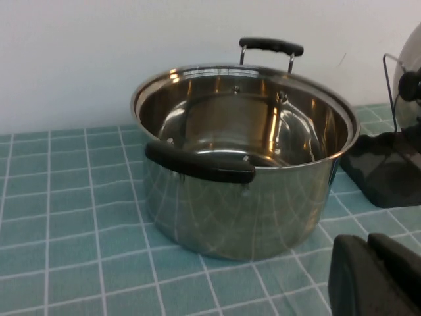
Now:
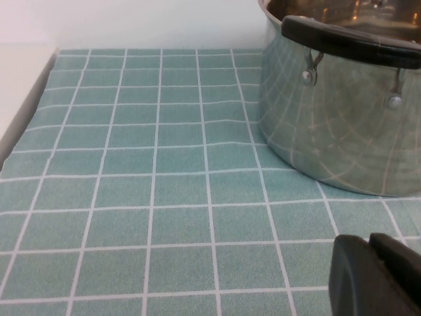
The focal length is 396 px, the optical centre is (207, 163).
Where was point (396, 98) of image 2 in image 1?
[245, 190]
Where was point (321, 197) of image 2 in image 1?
[203, 269]
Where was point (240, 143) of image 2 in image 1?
[130, 224]
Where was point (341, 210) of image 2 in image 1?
[219, 280]
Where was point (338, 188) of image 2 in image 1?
[217, 258]
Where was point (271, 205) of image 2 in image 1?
[160, 285]
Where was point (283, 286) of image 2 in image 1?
out of view
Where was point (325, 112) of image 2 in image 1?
[195, 201]
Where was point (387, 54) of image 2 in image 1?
[225, 172]
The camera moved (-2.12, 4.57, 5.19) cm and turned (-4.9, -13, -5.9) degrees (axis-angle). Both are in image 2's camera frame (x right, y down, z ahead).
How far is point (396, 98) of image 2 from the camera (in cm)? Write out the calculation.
Match in image 1: (245, 190)
Lens distortion: small
Without the rotation = (245, 190) rotated by (4.9, 13, 5.9) degrees = (338, 165)
Parallax in y = 165 - 98 = 67 px
Pixels from centre = 165 - 163 = 2 px
Depth = (focal length × move down - pixels from centre × move ahead) / parallax = (396 × 4.57 - 2 × 5.19) / 67 = (1809.72 - 10.38) / 67 = 1799.34 / 67 = 26.9 cm
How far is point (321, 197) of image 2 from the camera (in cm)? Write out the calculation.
Match in image 1: (203, 269)
Lens distortion: small
Without the rotation = (203, 269) rotated by (4.9, 13, 5.9) degrees = (284, 239)
Parallax in y = 239 - 197 = 42 px
Pixels from centre = 239 - 163 = 76 px
Depth = (focal length × move down - pixels from centre × move ahead) / parallax = (396 × 4.57 - 76 × 5.19) / 42 = (1809.72 - 394.44) / 42 = 1415.28 / 42 = 33.7 cm
